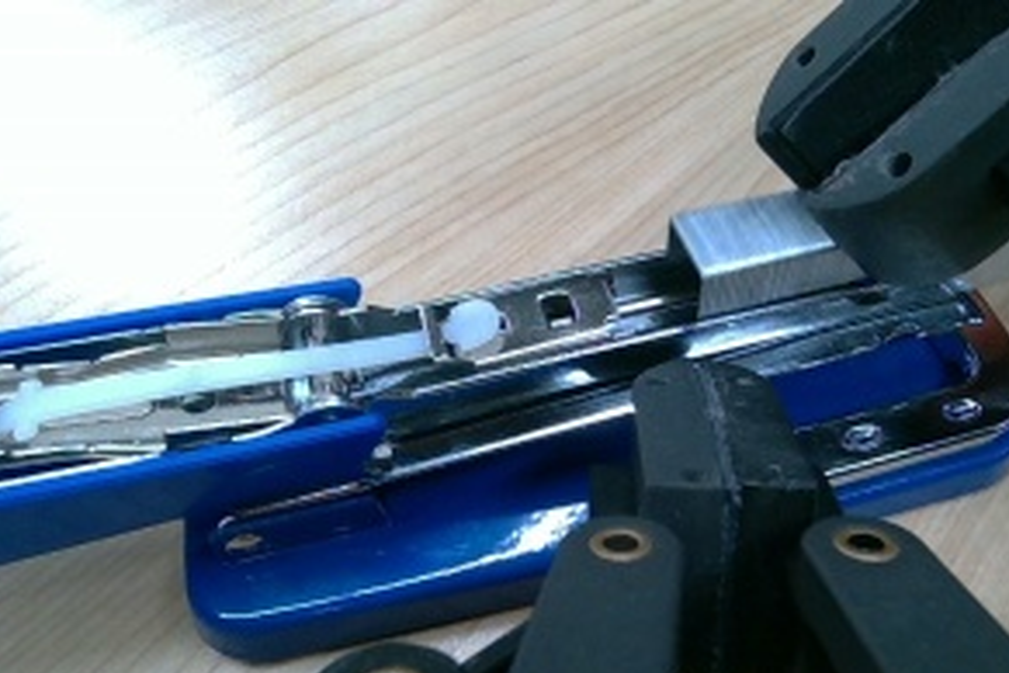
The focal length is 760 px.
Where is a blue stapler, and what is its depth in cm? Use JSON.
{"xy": [372, 480], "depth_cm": 9.9}
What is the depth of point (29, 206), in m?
0.150
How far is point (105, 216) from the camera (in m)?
0.150
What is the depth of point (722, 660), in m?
0.067
